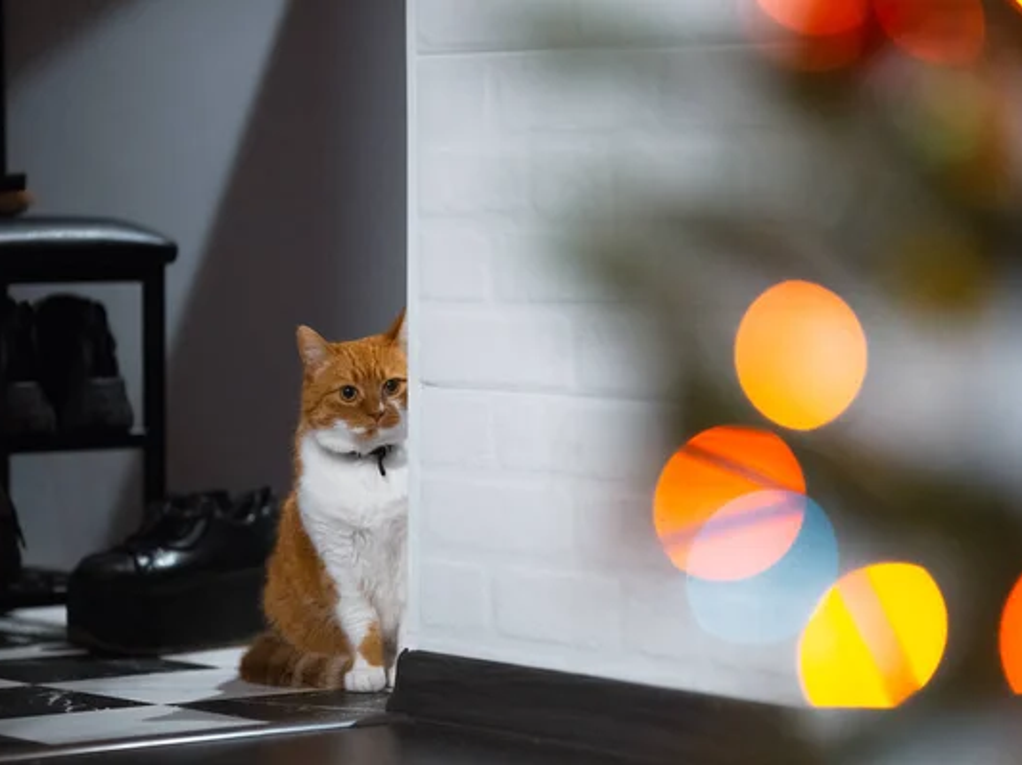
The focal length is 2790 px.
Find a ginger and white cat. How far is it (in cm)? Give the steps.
Pixel: (340, 524)
Opposite edges: (321, 685), (363, 340)
Size in pixels = √((363 - 321)² + (685 - 340)²) = 348 px
Actual size ≈ 36.0 cm
Depth = focal length × actual size / size in pixels = 2790 × 36.0 / 348 = 288.6 cm
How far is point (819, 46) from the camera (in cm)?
141.8
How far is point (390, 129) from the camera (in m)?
3.55
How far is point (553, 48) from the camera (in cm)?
141.6
